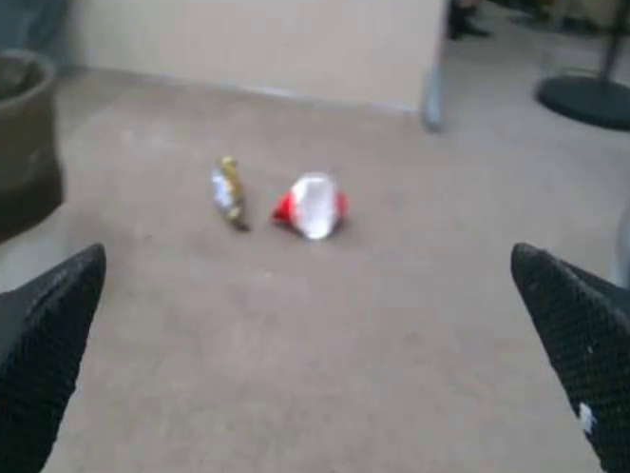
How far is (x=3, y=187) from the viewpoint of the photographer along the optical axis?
1.827ft

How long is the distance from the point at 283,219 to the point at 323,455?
1.506 ft

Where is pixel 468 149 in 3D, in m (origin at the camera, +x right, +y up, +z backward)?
(0.433, 0.184, -1.380)

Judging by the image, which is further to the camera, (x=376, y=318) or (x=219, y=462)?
(x=376, y=318)

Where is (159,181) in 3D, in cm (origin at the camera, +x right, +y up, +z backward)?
(-34.7, 9.2, -101.1)

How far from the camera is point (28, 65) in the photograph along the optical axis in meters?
0.673

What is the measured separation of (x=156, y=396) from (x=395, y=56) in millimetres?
1252

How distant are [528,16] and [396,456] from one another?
11.431ft

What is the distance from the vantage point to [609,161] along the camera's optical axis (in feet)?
4.769

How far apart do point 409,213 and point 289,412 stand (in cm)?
54.8

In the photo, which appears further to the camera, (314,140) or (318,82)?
(318,82)

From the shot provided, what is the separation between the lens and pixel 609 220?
114.3 cm

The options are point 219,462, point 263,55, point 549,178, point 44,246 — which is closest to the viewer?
point 219,462

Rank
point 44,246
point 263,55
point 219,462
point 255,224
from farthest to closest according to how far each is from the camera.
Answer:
point 263,55
point 255,224
point 44,246
point 219,462

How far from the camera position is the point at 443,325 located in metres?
0.766

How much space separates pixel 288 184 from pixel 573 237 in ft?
2.029

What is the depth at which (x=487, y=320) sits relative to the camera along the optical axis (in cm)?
79.1

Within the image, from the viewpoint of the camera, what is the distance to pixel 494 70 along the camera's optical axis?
2.168 metres

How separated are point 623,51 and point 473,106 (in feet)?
5.821

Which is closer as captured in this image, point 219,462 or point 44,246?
point 219,462

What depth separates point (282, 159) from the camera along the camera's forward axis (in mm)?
1172

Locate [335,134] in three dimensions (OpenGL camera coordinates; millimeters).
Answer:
(56, 216, -1341)

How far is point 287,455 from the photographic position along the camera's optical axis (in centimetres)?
54.1
